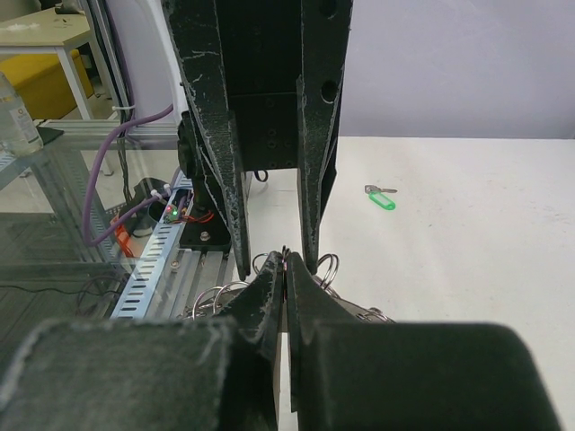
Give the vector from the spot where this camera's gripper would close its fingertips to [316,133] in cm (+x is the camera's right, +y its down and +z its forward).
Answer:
(1.4, -5.5, 0.4)

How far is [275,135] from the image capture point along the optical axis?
187mm

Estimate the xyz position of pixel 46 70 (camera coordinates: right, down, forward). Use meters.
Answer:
(-1.689, -1.027, 2.408)

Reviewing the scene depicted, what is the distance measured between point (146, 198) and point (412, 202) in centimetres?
42.7

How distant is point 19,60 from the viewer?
2.442 m

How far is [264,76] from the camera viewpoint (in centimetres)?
16.4

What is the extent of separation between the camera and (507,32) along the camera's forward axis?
2.172 ft

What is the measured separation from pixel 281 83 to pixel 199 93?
0.137ft

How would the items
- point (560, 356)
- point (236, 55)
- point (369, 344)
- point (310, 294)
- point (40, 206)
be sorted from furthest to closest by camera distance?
1. point (40, 206)
2. point (560, 356)
3. point (236, 55)
4. point (310, 294)
5. point (369, 344)

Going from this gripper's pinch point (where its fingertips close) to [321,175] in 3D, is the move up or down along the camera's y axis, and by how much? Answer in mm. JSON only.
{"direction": "up", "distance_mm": 36}

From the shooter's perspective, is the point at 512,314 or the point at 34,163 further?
the point at 34,163

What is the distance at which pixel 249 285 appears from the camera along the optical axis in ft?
0.338

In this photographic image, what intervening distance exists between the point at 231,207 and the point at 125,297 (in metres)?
0.320

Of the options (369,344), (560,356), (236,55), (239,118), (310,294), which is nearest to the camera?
(369,344)

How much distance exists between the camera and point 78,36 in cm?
168.6

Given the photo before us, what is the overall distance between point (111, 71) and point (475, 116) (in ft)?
2.541

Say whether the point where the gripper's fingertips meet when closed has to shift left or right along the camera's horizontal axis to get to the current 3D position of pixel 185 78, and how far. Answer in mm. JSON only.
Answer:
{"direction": "left", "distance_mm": 42}

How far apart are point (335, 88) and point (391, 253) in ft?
1.130

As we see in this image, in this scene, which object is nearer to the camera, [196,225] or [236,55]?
[236,55]

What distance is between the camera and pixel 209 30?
140 millimetres

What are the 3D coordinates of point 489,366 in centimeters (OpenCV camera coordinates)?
(1.8, 1.4, 3.1)

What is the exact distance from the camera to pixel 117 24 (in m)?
0.665

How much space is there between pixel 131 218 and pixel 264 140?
0.409 m

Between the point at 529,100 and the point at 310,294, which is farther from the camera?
the point at 529,100

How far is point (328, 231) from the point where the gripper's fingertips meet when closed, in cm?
35.2

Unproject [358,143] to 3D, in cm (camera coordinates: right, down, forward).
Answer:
(14.2, -15.2, 70.8)

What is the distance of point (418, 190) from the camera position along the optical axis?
22.68 inches
